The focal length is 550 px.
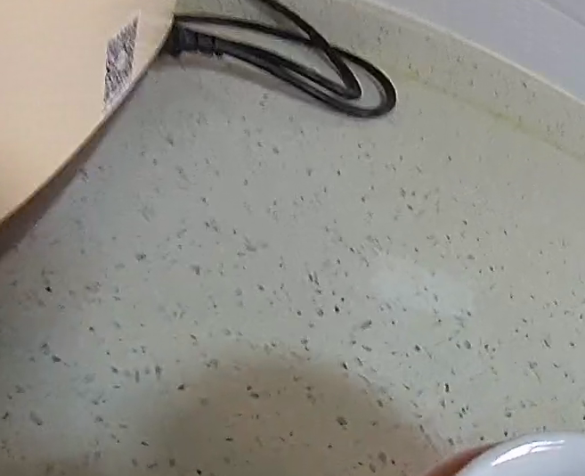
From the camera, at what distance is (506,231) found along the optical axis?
286 millimetres

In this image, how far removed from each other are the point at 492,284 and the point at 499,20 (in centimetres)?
19.8

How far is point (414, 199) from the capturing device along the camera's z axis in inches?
10.89

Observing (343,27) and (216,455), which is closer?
(216,455)

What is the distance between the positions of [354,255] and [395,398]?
6.8 centimetres

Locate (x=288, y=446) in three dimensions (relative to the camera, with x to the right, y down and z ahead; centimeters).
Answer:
(-0.2, 6.7, 16.9)

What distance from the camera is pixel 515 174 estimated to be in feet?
1.091

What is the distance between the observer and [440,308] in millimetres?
231

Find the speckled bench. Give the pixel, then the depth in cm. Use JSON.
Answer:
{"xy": [273, 277], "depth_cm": 21.4}

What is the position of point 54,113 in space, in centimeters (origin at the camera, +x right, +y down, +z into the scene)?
(-6.9, -4.0, 14.8)

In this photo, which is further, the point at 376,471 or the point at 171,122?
the point at 171,122

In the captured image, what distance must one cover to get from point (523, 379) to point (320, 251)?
0.105m

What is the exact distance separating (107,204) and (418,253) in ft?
0.456

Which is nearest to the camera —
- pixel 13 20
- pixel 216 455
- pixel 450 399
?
pixel 13 20

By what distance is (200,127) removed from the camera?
0.264m

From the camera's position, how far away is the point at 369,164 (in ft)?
0.933

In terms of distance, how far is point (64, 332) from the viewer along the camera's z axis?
173 millimetres

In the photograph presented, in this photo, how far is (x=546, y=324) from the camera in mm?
248
